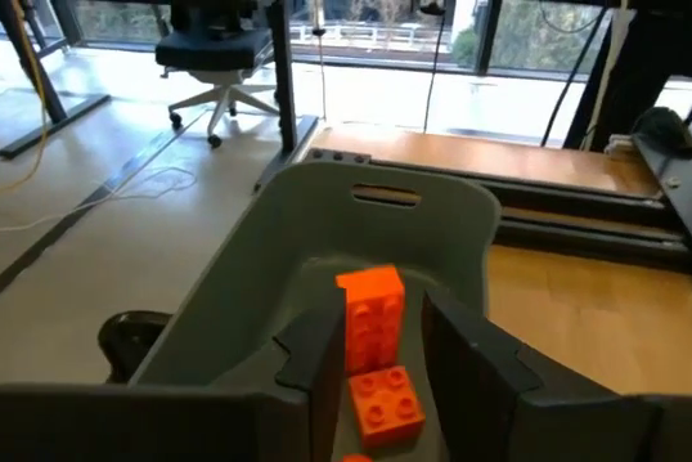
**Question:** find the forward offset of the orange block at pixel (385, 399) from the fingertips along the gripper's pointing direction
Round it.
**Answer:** Roughly 7cm ahead of the tips.

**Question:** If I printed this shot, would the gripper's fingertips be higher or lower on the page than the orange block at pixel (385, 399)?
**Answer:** In the shot, the gripper's fingertips appear higher than the orange block at pixel (385, 399).

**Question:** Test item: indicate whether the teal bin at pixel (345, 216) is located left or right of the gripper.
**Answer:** For the teal bin at pixel (345, 216), it's left.

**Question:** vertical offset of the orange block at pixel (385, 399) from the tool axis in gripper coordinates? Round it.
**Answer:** Shift 9cm down.

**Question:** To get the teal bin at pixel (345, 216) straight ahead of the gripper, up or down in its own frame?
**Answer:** It's down in the gripper's frame.

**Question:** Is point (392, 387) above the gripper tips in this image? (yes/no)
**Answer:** No.

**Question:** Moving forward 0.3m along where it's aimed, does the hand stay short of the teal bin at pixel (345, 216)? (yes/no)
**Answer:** No.

